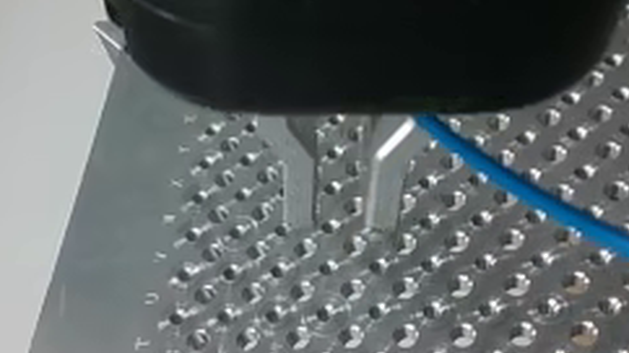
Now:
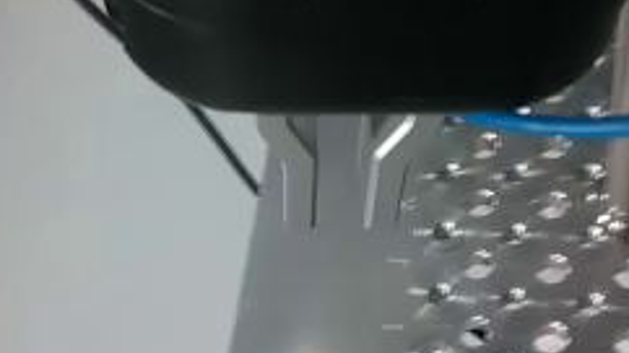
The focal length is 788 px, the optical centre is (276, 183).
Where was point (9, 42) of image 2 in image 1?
out of view
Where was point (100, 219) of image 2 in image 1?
out of view
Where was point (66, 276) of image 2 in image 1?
out of view
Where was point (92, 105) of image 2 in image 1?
out of view
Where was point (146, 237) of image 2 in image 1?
out of view
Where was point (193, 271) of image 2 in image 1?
out of view
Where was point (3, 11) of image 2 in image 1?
out of view
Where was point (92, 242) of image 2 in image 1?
out of view
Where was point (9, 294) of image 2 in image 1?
out of view
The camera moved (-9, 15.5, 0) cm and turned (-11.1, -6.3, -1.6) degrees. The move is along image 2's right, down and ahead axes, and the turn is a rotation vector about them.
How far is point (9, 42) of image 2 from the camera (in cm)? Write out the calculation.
Match in image 1: out of view, so can't triangulate
Estimated depth: about 136.3 cm
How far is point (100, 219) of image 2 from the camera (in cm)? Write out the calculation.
Match in image 1: out of view, so can't triangulate
Estimated depth: about 112.4 cm
